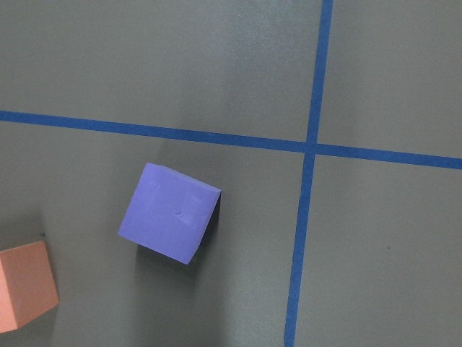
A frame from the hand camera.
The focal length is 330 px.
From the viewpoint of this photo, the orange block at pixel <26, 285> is twenty-nine centimetres away.
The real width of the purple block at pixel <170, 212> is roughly six centimetres.
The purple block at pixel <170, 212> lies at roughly twenty-six centimetres from the camera.
